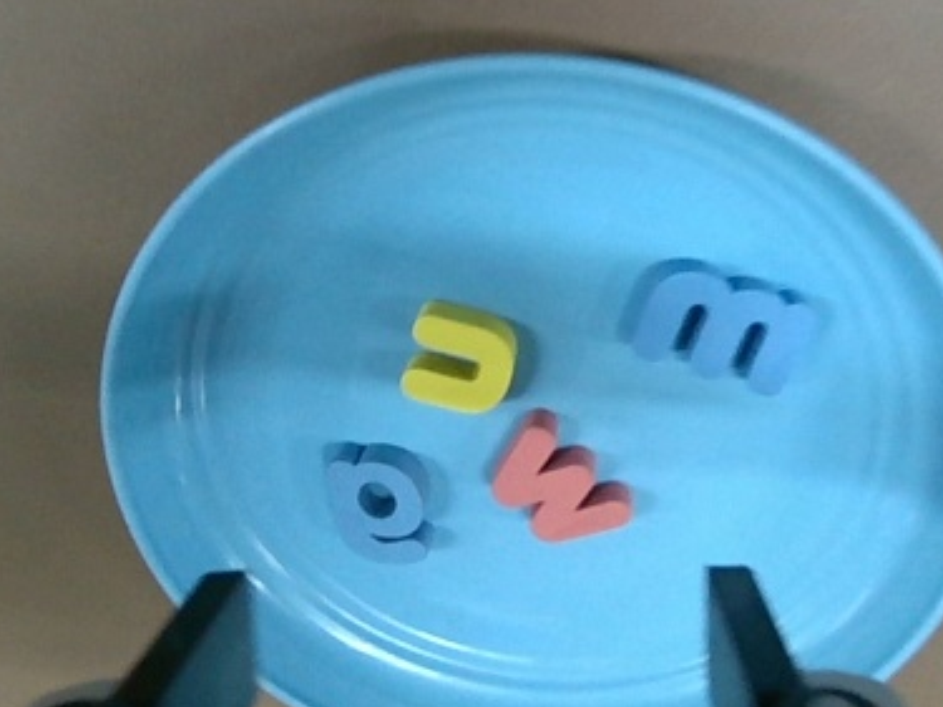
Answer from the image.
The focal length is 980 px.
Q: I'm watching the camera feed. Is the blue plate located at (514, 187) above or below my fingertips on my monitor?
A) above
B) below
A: A)
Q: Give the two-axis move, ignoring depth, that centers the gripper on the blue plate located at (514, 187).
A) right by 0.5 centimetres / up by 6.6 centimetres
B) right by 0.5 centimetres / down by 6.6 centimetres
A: A)
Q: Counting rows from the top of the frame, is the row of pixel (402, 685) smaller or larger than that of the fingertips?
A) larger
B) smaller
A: A)
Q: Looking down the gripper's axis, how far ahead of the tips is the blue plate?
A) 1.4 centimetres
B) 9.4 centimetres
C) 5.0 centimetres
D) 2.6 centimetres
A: C)
